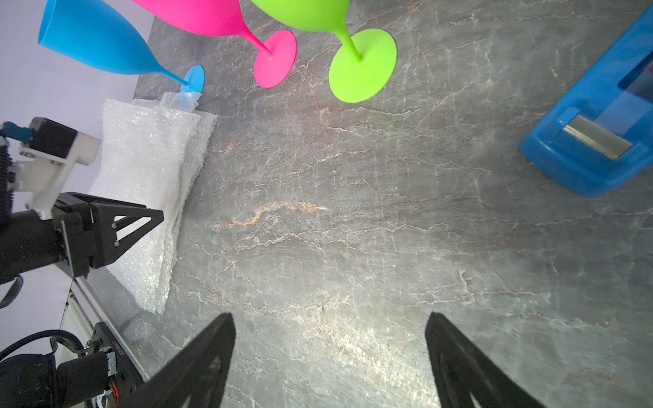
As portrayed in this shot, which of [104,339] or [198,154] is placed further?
[104,339]

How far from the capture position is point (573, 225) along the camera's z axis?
145 millimetres

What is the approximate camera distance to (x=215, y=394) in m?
0.08

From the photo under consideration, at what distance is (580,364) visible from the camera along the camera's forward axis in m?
0.14

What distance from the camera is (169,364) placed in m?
0.07

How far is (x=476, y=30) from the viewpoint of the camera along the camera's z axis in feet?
0.62

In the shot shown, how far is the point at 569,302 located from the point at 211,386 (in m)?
0.20

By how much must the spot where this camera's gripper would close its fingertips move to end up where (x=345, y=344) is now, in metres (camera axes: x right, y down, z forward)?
(0.015, 0.072, 0.111)

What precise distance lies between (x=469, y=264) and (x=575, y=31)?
16.7 cm

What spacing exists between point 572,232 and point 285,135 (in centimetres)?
26.3

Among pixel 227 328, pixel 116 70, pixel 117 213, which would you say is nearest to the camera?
pixel 227 328

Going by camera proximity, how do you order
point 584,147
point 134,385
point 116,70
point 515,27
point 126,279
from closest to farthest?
point 584,147 → point 515,27 → point 116,70 → point 134,385 → point 126,279

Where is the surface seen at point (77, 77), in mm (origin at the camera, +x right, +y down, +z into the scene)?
(-552, -247, 501)

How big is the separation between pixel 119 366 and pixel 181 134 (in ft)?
1.24

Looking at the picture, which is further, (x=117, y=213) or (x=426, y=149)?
(x=117, y=213)

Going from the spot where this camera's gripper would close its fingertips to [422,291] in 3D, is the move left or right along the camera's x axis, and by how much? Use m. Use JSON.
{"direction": "right", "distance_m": 0.074}

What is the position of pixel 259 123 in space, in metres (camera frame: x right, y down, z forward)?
(-0.091, -0.093, 0.305)

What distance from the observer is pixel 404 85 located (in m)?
0.21

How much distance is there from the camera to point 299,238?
24.7 cm

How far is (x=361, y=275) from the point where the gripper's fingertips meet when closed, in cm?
11.7

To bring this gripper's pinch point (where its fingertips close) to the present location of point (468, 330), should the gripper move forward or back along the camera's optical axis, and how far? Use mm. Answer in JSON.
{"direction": "forward", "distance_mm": 69}

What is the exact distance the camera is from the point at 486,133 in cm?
17.6

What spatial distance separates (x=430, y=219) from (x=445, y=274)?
41 mm

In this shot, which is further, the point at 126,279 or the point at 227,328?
the point at 126,279

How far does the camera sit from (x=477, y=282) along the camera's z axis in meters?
0.17

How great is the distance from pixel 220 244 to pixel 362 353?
0.713 ft

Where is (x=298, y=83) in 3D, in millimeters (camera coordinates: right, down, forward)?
(-36, -131, 281)
